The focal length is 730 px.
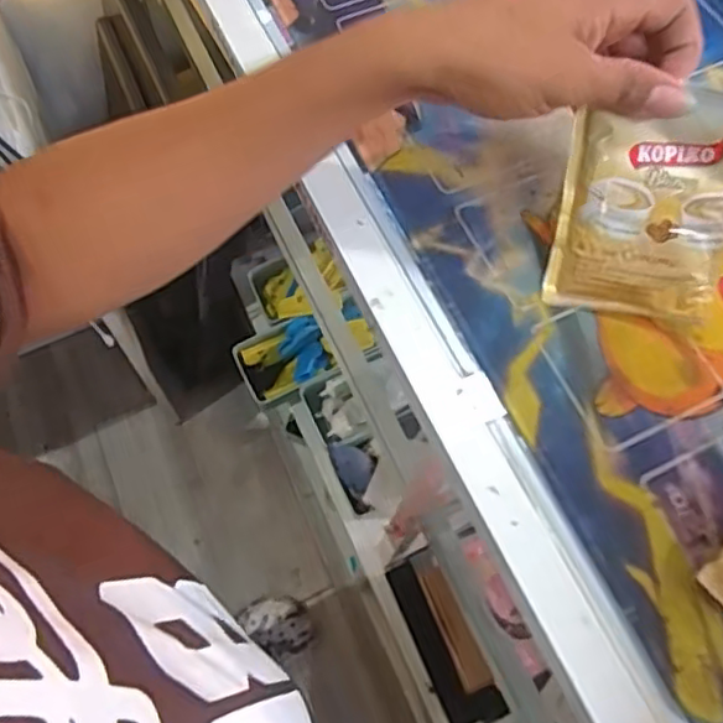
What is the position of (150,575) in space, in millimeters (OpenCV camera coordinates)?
(-107, 104, 387)

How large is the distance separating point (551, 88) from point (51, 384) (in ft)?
4.29

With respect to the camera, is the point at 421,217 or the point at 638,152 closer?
the point at 638,152

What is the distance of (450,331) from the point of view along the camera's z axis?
0.41 metres

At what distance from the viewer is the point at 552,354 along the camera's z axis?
1.322 ft

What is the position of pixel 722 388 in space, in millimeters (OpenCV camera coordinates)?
(189, 11, 403)

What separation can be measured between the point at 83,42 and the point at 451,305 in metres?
0.91

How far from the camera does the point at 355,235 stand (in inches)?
16.66

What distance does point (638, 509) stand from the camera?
1.248 feet

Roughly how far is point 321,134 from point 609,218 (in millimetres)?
158

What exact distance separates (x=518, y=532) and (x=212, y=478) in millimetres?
1100

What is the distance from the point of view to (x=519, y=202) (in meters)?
0.43

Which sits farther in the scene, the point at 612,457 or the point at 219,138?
the point at 612,457

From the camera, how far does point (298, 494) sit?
1.38m

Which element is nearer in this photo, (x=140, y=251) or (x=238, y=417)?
(x=140, y=251)

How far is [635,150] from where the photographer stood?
368 millimetres

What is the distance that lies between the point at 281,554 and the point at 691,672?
1071 mm

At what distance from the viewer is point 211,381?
141.6 cm

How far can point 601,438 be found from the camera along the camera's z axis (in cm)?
39.2

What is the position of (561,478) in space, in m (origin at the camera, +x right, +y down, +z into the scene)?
(0.098, 0.055, 0.385)

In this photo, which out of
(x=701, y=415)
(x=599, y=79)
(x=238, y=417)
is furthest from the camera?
(x=238, y=417)

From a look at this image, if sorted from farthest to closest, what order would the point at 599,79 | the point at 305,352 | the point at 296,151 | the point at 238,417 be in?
the point at 238,417
the point at 305,352
the point at 296,151
the point at 599,79

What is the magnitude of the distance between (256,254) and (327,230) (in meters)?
0.77
